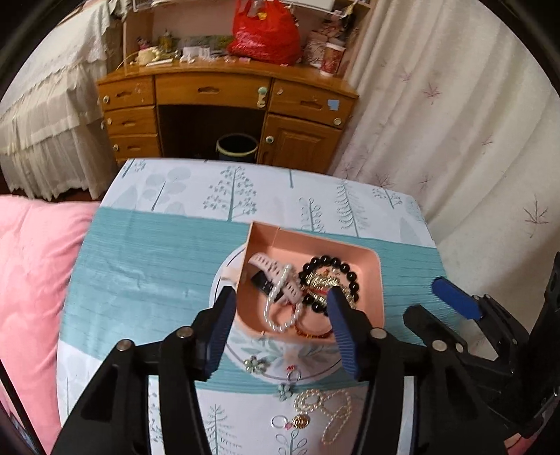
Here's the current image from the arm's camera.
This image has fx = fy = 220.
the spot at pixel (231, 261) range from camera:
27.7 cm.
nearer to lens (the spot at pixel (231, 332) / the spot at pixel (342, 247)):
The spot at pixel (231, 332).
viewer distance to the spot at pixel (272, 189):
36.5 cm.
distance camera to the spot at pixel (292, 408):
18.8 cm.
the spot at pixel (144, 191) depth:
31.1 cm.
3D distance between the spot at pixel (342, 247) and the spot at pixel (279, 287):
11.2 cm.
the spot at pixel (279, 287) range from camera:
21.4 cm.
distance the spot at pixel (231, 332) to the spot at pixel (272, 189):
23.9 cm.
